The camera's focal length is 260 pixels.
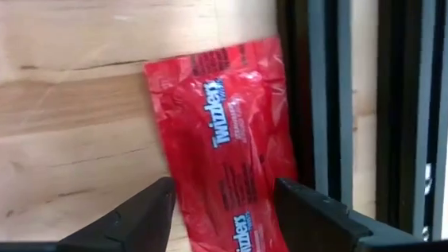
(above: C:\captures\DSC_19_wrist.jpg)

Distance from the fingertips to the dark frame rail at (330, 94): 5.5 cm.
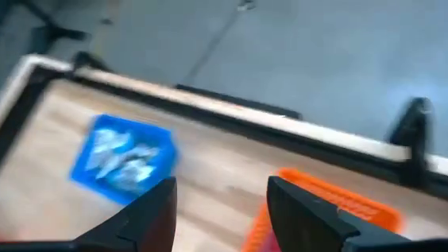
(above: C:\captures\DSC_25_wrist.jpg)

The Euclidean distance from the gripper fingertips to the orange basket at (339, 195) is 19.0 cm.
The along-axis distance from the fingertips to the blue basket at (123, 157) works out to 25.4 cm.
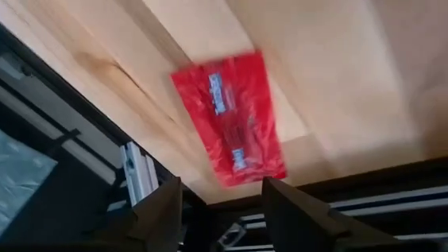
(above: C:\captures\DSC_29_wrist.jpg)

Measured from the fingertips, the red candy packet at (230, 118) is 6.4 cm away.
